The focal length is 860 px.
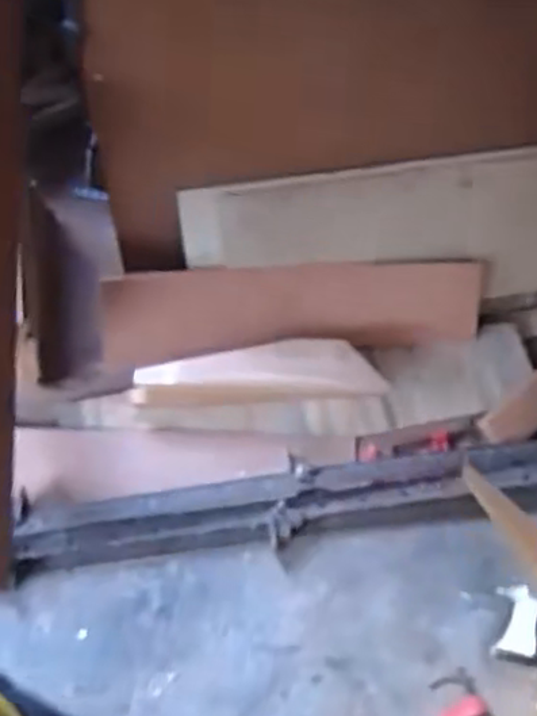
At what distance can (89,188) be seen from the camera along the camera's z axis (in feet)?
5.81

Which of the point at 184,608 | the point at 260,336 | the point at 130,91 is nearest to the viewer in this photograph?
the point at 130,91

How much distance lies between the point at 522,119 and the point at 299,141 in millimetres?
393

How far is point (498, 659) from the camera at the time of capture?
1418 millimetres

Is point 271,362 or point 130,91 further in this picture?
point 271,362

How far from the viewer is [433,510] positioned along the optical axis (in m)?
1.51

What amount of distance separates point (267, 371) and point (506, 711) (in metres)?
0.68

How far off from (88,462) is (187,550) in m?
0.24

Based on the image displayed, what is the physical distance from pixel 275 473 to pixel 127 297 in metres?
0.41

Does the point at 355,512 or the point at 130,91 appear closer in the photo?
the point at 130,91

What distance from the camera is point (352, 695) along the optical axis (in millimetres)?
1378

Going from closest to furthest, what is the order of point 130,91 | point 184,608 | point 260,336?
point 130,91 → point 184,608 → point 260,336

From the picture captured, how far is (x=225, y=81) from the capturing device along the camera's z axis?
4.212 ft

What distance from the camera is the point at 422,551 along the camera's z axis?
1503 mm

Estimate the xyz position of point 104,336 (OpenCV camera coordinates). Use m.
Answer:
(-0.299, -0.041, 1.589)

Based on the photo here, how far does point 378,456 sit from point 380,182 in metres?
0.50

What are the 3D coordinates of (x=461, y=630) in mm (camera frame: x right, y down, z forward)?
(320, 448, 1449)

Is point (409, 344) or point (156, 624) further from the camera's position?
point (409, 344)

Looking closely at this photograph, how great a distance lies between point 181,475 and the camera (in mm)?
1564

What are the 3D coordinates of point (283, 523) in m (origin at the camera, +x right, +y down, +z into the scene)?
(0.026, 0.283, 1.507)

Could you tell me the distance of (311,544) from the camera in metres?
1.53

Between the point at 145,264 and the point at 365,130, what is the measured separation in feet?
1.63

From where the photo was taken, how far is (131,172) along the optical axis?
148.2 cm
